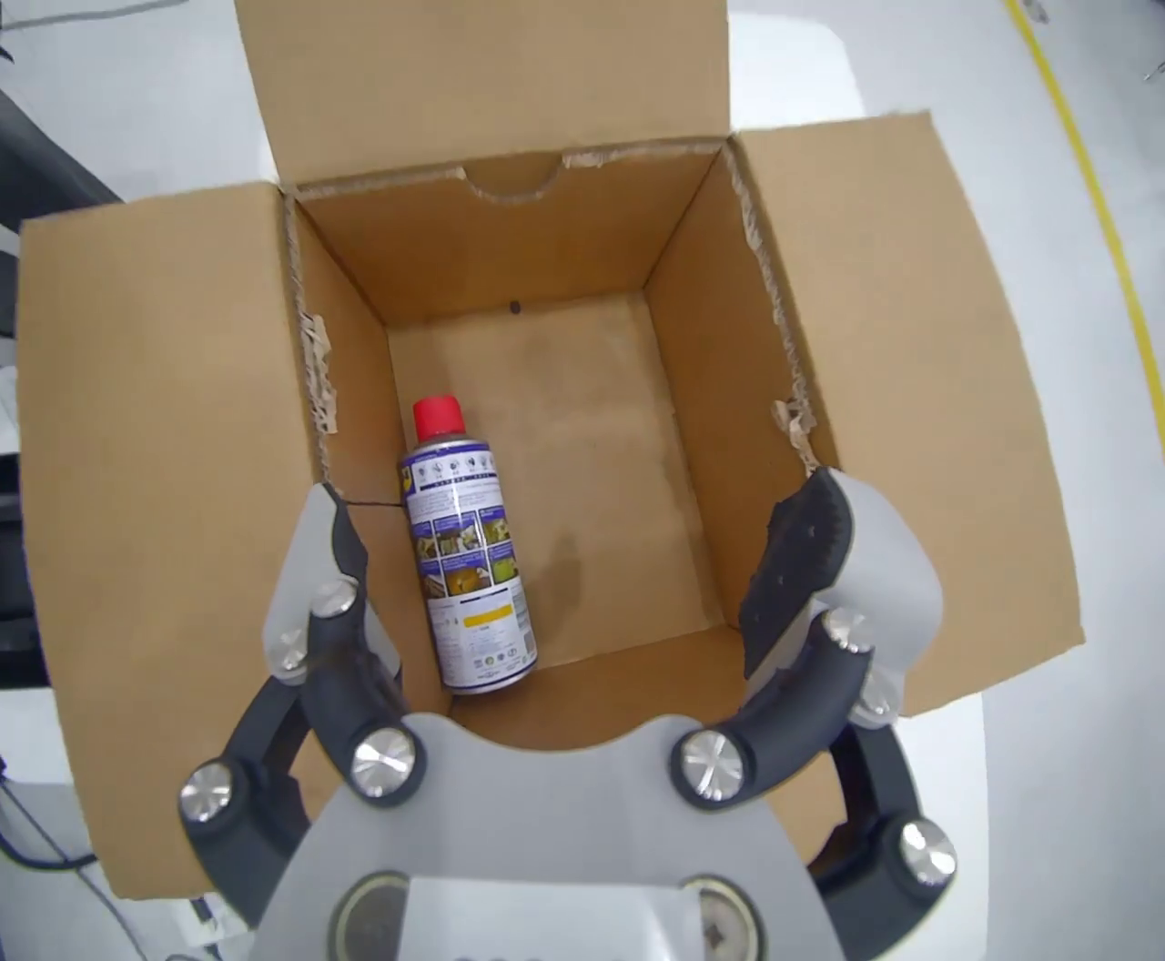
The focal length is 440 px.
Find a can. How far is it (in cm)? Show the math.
Position in the image: (465, 553)
Edges: (429, 397), (494, 690)
Span in pixels = sqrt((494 - 429)^2 + (690 - 397)^2) = 300 px
True span: about 19.6 cm
Distance = focal length * true span / span in pixels = 440 * 19.6 / 300 = 28.7 cm
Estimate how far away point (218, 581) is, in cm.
17.0
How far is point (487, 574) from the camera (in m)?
0.276
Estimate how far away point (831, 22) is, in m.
0.508
